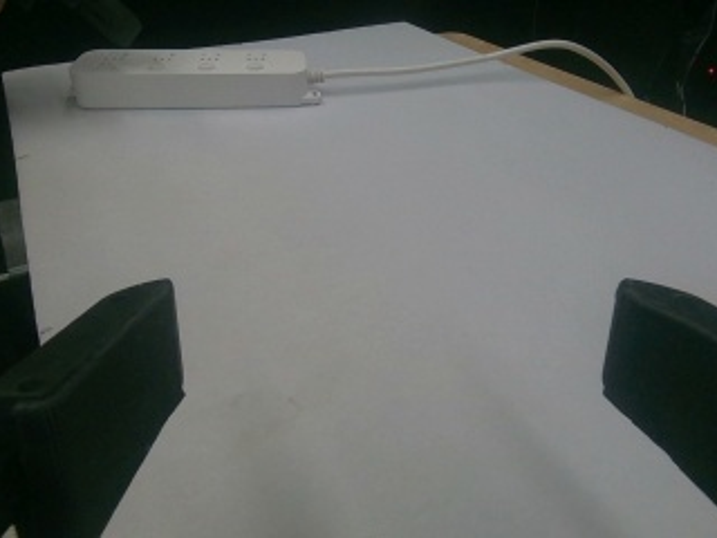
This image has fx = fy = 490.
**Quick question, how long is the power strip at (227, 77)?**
about 19.8 cm

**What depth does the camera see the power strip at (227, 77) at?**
about 41.8 cm

